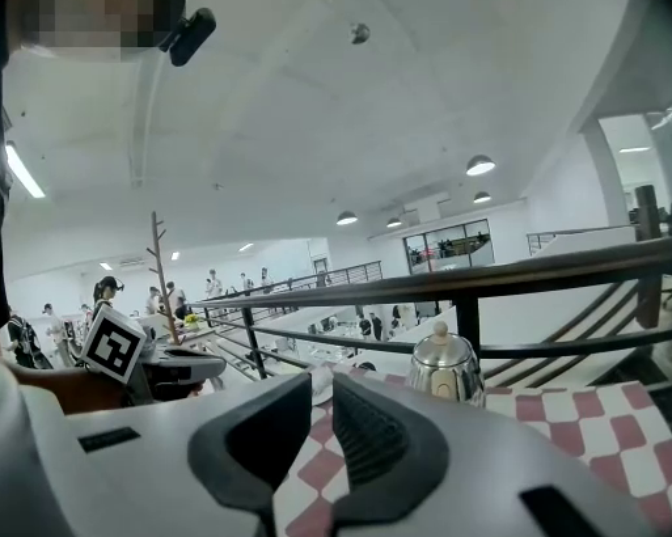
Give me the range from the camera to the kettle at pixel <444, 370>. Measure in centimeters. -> 24.7 centimeters
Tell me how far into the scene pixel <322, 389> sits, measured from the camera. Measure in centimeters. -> 53.3 centimeters
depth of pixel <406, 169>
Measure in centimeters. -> 444.5 centimeters
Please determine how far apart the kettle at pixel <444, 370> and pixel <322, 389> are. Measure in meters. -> 0.411 meters
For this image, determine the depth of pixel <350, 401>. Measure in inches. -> 3.3 inches
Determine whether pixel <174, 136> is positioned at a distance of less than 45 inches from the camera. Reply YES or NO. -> NO
